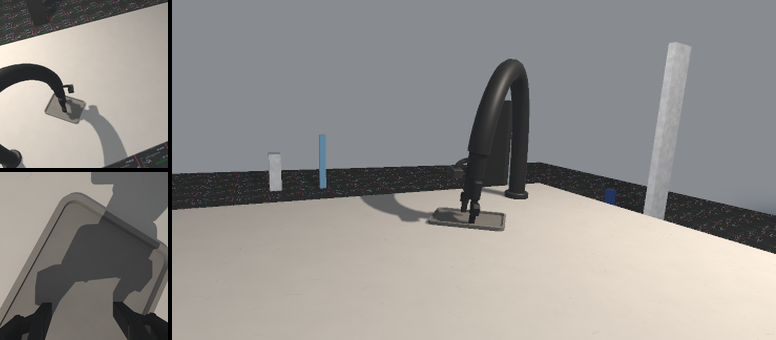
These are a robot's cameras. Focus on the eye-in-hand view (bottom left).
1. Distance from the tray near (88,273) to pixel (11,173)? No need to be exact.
126mm
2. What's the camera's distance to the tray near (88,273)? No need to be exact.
134mm
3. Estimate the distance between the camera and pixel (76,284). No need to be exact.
131mm
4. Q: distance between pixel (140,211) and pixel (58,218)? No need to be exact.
97mm
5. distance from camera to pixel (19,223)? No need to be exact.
122mm
